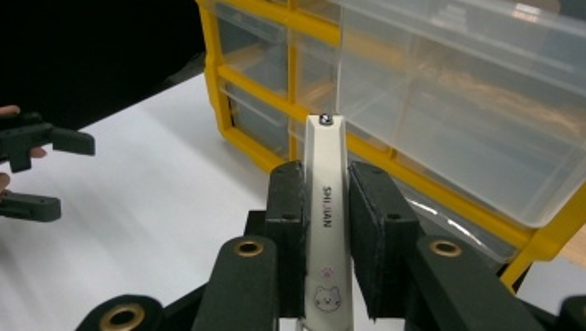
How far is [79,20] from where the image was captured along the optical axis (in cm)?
113.1

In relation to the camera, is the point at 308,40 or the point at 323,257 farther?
the point at 308,40

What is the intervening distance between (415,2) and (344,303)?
10.7 centimetres

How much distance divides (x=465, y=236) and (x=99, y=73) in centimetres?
133.3

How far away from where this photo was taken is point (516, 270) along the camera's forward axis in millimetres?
264

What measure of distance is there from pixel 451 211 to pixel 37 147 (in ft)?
1.291

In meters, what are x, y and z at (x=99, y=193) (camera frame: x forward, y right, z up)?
(0.448, -0.242, -0.035)

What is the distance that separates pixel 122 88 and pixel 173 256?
1.174 m

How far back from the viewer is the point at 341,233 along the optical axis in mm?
88

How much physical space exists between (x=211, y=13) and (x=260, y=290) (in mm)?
387

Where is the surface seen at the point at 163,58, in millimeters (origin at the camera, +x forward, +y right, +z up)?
(1434, -516, 427)

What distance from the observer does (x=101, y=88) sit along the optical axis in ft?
4.246

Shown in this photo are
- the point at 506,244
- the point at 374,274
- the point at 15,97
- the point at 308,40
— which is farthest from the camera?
the point at 15,97

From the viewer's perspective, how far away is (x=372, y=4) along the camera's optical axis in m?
0.140

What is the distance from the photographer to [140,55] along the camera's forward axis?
4.423 ft

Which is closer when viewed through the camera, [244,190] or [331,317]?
[331,317]

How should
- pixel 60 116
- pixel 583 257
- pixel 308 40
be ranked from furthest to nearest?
pixel 60 116, pixel 583 257, pixel 308 40

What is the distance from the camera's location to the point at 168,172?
473 mm

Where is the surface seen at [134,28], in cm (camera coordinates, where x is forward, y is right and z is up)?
(127.9, -56.6, 48.7)

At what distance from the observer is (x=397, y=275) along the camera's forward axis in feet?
0.242

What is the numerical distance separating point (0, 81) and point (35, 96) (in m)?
0.103

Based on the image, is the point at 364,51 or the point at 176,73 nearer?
the point at 364,51

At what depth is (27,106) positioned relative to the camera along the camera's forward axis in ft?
3.734
